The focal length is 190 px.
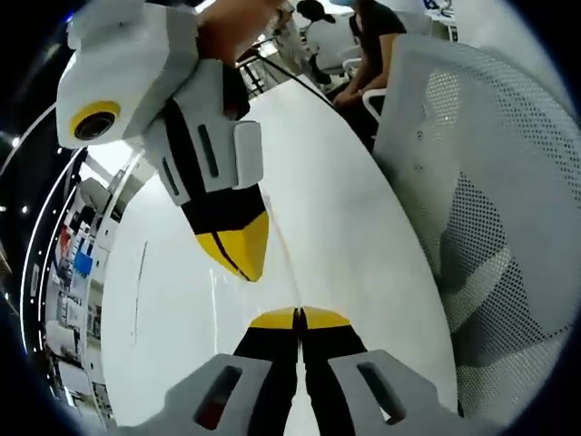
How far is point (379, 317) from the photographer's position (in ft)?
0.478

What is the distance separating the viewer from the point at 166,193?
1.667 feet

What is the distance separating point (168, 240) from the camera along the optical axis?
1.197 feet

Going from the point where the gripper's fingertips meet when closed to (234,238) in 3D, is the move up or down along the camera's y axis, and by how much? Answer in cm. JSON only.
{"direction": "up", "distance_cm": 4.0}

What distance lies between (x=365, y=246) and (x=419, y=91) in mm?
173

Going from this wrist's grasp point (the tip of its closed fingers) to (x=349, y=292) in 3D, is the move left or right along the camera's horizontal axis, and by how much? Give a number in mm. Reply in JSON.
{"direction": "right", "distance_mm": 53}

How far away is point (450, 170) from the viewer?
131 mm

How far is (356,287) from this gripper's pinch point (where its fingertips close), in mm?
76

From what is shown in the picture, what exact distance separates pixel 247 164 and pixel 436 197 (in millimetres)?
181

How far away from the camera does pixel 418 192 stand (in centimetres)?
18.2

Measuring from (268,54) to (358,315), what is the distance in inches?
89.20

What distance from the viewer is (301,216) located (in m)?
0.238

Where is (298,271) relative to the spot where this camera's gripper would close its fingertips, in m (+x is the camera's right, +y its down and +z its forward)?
(0.005, 0.006, 0.080)

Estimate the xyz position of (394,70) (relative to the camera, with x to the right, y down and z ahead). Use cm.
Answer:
(10.7, -16.3, 14.3)

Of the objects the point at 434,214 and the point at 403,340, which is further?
the point at 434,214

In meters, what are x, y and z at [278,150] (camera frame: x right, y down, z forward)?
(-0.033, -0.125, 0.333)

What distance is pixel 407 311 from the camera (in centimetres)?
13.7

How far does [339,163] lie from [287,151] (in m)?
0.106

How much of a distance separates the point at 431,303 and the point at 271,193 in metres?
0.247

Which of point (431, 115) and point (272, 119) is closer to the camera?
point (431, 115)

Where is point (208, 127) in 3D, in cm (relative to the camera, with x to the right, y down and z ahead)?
(-4.0, -4.2, 7.4)

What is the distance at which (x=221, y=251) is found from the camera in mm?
117

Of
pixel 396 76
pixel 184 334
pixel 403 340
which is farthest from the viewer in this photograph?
pixel 184 334

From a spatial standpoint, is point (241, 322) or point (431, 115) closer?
point (431, 115)

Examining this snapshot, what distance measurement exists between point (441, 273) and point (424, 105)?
0.171m

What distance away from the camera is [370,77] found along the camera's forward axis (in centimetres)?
66.5

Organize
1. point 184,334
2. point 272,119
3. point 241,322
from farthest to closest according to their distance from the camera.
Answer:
point 272,119 → point 184,334 → point 241,322
